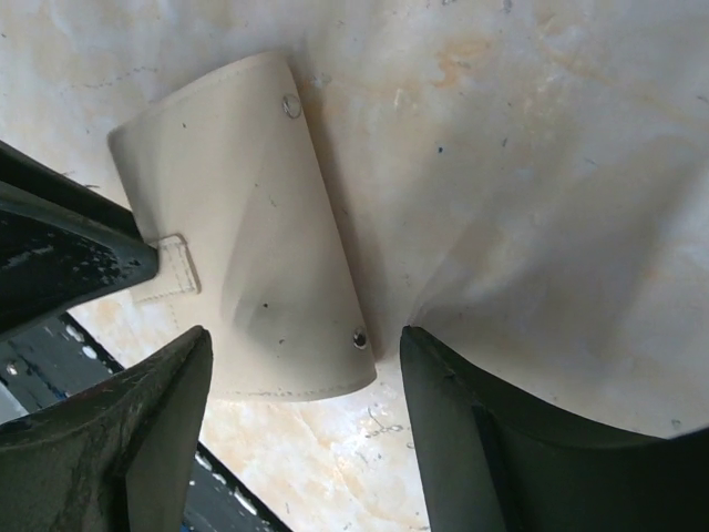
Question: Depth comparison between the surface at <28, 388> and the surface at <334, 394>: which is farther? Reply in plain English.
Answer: Comparing how far the surface at <28, 388> and the surface at <334, 394> are from the camera, the farther is the surface at <28, 388>.

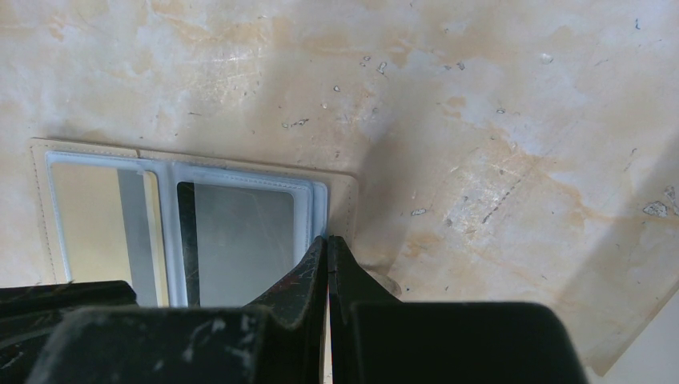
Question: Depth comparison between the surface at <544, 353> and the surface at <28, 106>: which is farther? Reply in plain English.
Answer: Comparing how far the surface at <544, 353> and the surface at <28, 106> are from the camera, the farther is the surface at <28, 106>.

